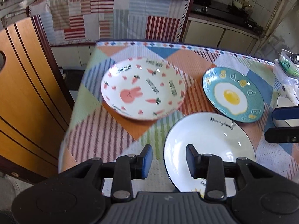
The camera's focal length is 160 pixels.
[request] Which of the cloth-covered counter located at <114, 15> and the plastic basket located at <289, 64> is at the front, depth-wise?
[reply] the plastic basket
[request] What's the actual width across the white rabbit-and-carrot plate located at <143, 89>, in millimeters?
[reply] 196 mm
[request] What's the z-distance of the stove located at <225, 11> from the camera, in millimeters?
[reply] 1158 mm
[request] What's the camera depth reading for the teal fried-egg plate located at <233, 95>, in millimeters?
[reply] 432 mm
[request] Tell me: the white rabbit-and-carrot plate located at <143, 89> or the patchwork tablecloth located at <114, 128>, which is nearer the camera?
[reply] the patchwork tablecloth
